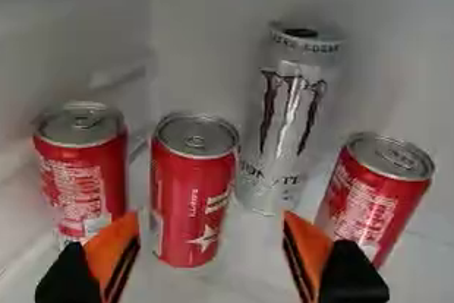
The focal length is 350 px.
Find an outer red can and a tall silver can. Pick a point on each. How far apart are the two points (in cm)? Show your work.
Outer red can: pixel (81, 136), depth ≈ 20.9 cm
Tall silver can: pixel (299, 70), depth ≈ 24.0 cm
Gap across the image ≈ 14.6 cm
Depth gap = 24.0 - 20.9 = 3.1 cm
Distance = √(gap across the image² + depth gap²) = √(14.6² + 3.1²) = 14.9 cm
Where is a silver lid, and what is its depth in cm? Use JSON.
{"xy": [393, 158], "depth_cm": 22.1}
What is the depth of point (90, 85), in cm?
27.2
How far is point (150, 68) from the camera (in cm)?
34.2
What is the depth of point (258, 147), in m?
0.283
